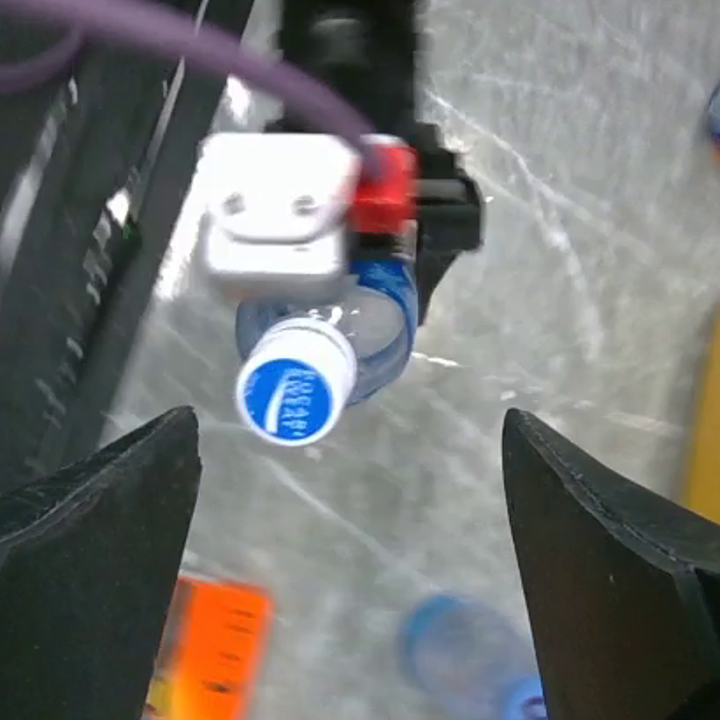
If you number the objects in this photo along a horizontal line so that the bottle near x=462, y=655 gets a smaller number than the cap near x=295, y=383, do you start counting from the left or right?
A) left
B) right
B

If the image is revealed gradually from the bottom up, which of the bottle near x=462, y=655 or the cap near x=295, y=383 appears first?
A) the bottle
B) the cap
A

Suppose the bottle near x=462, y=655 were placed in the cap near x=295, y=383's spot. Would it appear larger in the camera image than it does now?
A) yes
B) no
A

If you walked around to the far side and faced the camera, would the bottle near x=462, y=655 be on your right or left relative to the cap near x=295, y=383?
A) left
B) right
A

